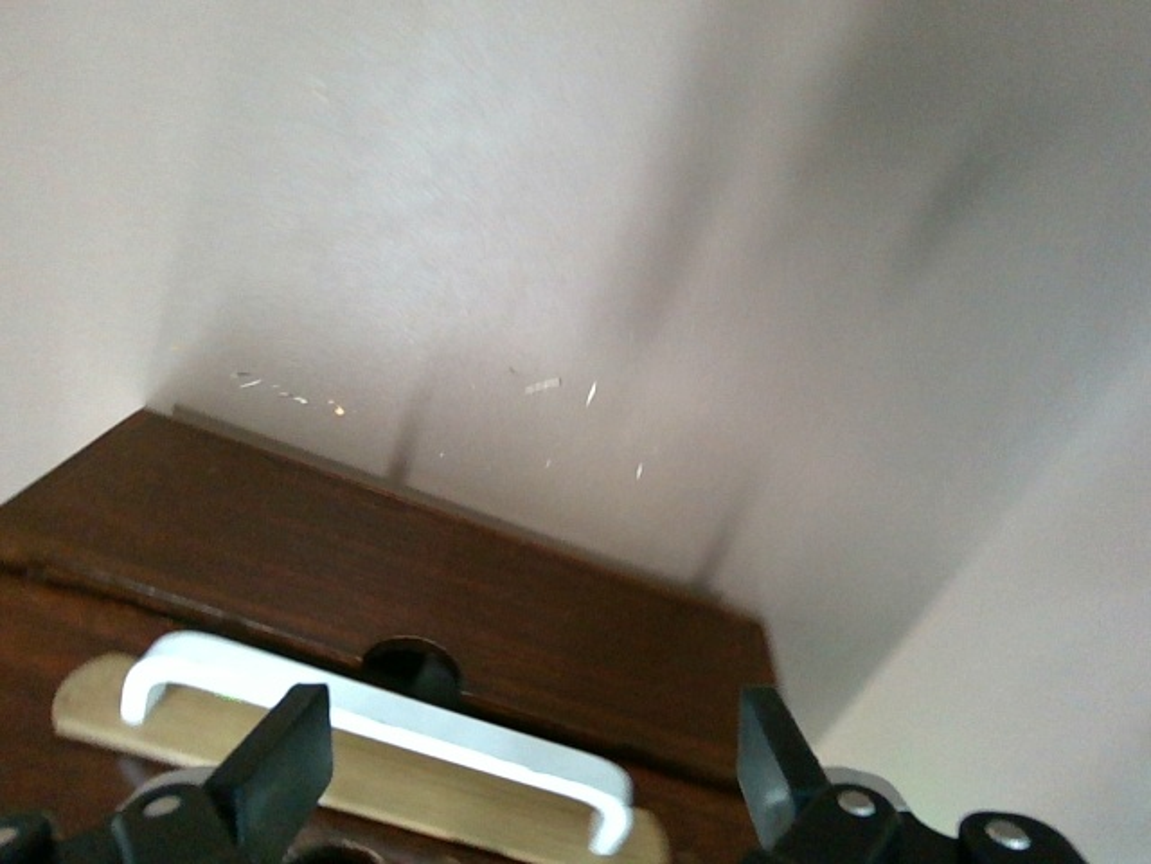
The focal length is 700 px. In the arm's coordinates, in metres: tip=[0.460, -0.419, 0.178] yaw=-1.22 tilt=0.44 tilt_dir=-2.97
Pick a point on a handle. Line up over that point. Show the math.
Handle: at (202, 661)
Spot straight below the gripper: (588, 378)
Error right in the image: about -0.109 m
Error up in the image: about -0.026 m
Image right, in the arm's axes = (cos(yaw), sin(yaw)) = (cos(-1.22), sin(-1.22)) = (0.344, -0.939)
Image up, in the arm's axes = (-sin(yaw), cos(yaw)) = (0.939, 0.344)
Move = error right * image right + error up * image up = -0.109 * (0.344, -0.939) + (-0.026) * (0.939, 0.344) = (-0.062, 0.093) m
New position = tip + move = (0.460, -0.419) + (-0.062, 0.093) = (0.398, -0.326) m
Distance to move = sqrt((-0.062)^2 + 0.093^2) = 0.112 m
Lined up before the move (within 0.02 m)? 0.112 >= 0.02, so no
